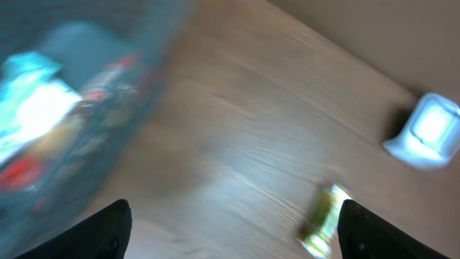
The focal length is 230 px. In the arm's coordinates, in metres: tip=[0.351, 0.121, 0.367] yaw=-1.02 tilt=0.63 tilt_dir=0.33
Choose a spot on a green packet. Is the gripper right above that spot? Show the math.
Green packet: at (315, 237)
Going straight down, the gripper lands at: (198, 176)
Error right in the image ≈ 0.211 m
Error up in the image ≈ -0.107 m
Image right, in the arm's axes = (cos(yaw), sin(yaw)) = (cos(-1.02), sin(-1.02)) = (0.523, -0.852)
Image up, in the arm's axes = (-sin(yaw), cos(yaw)) = (0.852, 0.523)
Move = error right * image right + error up * image up = 0.211 * (0.523, -0.852) + (-0.107) * (0.852, 0.523) = (0.019, -0.236) m
Goal = tip + move = (0.351, 0.121) + (0.019, -0.236) = (0.370, -0.115) m
Length of the move = sqrt(0.019^2 + (-0.236)^2) = 0.237 m
Lined up (within 0.02 m)? 0.237 >= 0.02, so no
